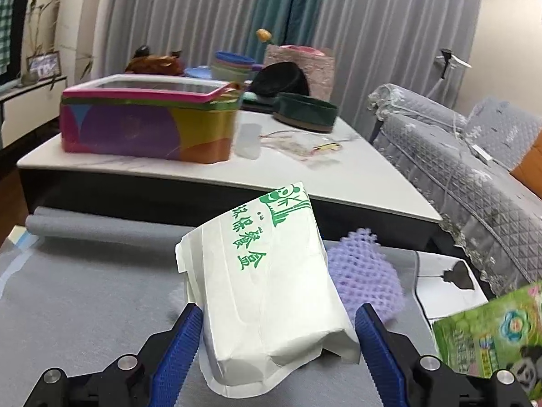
how wide the white bag is?
Answer:
0.053 metres
quick check: the green packet or the white bag closer to cam?
Answer:
The white bag
Please give distance of the green packet at pixel [506, 332] from the white bag at pixel [253, 268].
Answer:
0.200 metres
